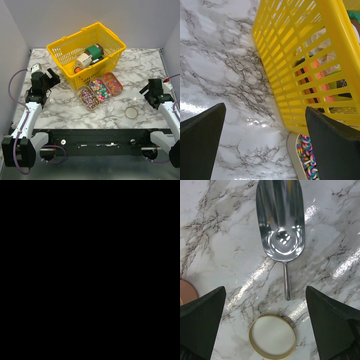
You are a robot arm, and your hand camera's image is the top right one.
Q: The yellow basket near column 318, row 56, left or right of the fingertips, and how much?
A: 2.4 in right, approximately.
Q: How far ahead, along the approach direction, is the yellow basket near column 318, row 56 from the gripper fingers?
A: Roughly 2.3 in ahead of the tips.
Q: Determine the axial distance between the fingertips and the striped candies near column 307, row 159.
A: Still 0.5 in.
